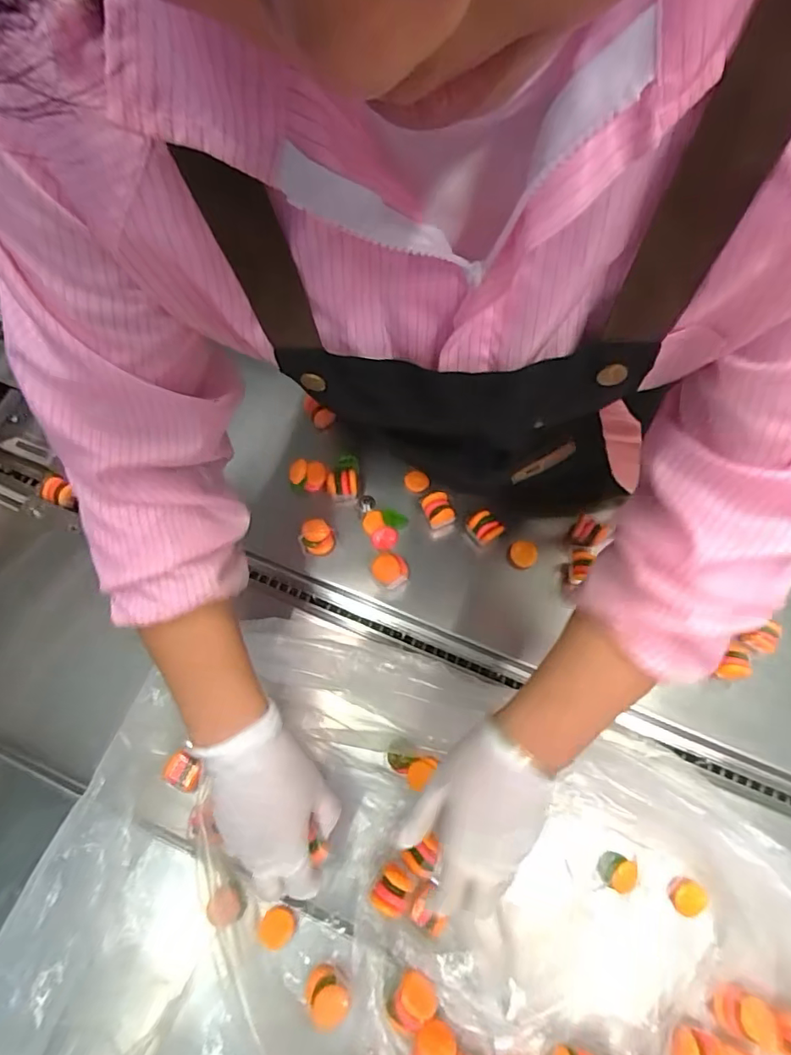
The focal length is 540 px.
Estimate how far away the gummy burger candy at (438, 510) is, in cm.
57.9
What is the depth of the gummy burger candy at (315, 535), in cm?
57.1
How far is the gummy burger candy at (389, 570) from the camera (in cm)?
56.0
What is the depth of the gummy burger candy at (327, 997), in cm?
41.5
